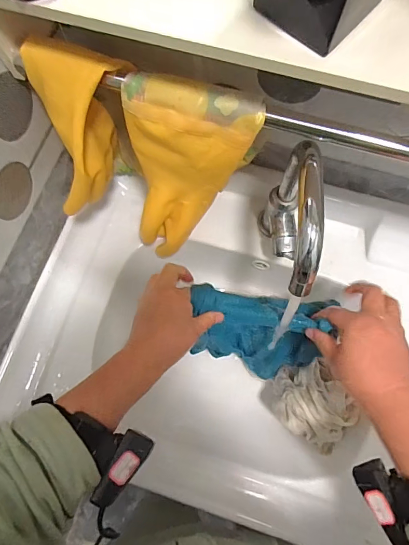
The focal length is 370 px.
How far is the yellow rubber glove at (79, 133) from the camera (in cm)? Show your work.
Edges: (27, 38), (76, 214)
Actual span ≈ 20.5 cm
Span in pixels = √((76 − 27)² + (214 − 38)²) = 183 px
Depth = focal length × actual span / span in pixels = 370 × 20.5 / 183 = 41.4 cm
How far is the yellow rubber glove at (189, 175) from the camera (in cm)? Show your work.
Edges: (165, 75), (165, 257)
Actual span ≈ 22.1 cm
Span in pixels = 257 − 75 = 182 px
Depth = focal length × actual span / span in pixels = 370 × 22.1 / 182 = 44.9 cm
